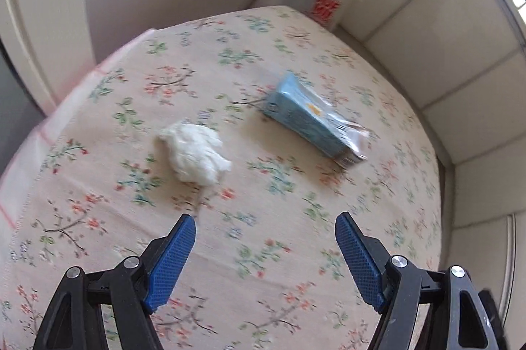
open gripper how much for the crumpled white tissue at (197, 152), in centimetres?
4.5 centimetres
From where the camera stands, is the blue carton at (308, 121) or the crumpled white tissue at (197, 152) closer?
the crumpled white tissue
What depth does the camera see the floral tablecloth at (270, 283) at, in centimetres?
17.6 centimetres
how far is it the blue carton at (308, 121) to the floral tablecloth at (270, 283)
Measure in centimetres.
15.5 centimetres
